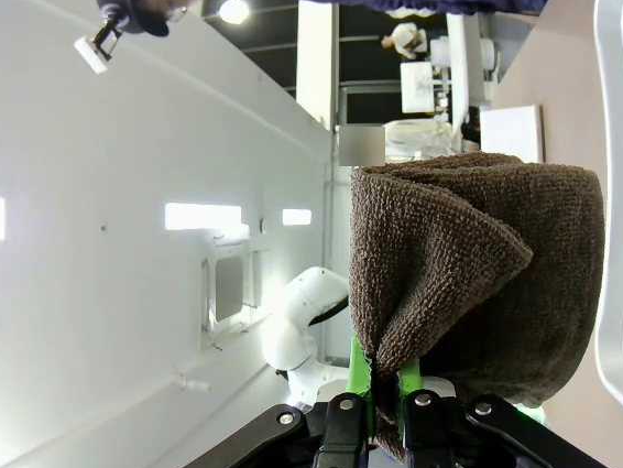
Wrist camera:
How far does the camera sit from the point at (568, 41) in metres? A rough figure will do. Just the number.
=> 0.4
How far does the camera sit from the point at (167, 164) in metres? A rough figure will do. Just the number.
=> 2.5
How far does the camera sit from the point at (253, 97) in metres? A rough figure will do. Just the number.
=> 3.7
